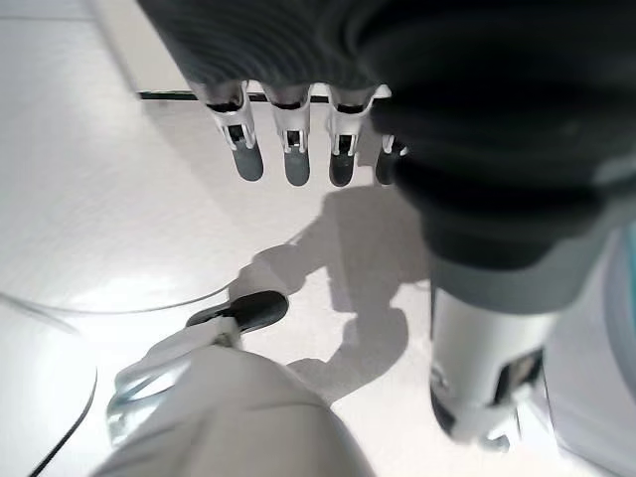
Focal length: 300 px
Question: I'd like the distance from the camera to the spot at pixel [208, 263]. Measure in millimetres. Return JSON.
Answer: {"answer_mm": 596}

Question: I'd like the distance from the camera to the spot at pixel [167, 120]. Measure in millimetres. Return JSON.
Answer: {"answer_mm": 593}

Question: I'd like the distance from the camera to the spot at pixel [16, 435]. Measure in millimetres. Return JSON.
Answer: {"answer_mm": 511}

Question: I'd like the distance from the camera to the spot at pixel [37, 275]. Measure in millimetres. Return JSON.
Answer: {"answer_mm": 533}

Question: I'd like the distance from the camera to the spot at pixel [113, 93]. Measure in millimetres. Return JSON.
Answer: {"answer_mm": 577}

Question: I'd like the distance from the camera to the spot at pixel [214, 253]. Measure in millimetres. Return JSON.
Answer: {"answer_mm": 599}

